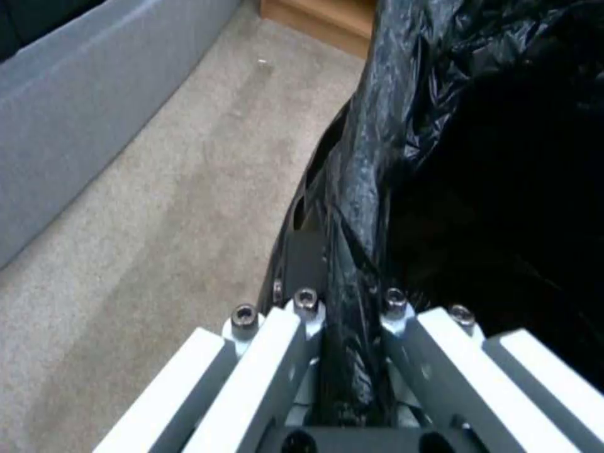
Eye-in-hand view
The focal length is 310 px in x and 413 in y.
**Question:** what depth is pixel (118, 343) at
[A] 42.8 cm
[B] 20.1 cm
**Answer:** [A]

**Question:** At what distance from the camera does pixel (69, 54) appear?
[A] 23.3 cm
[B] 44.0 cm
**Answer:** [B]

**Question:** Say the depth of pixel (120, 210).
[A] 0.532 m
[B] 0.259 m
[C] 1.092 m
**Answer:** [A]

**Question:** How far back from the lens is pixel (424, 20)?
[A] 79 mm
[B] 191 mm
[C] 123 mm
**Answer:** [C]

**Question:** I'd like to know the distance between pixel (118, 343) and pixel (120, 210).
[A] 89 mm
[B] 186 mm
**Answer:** [B]

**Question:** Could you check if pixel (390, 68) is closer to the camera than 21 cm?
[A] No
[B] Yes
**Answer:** [B]

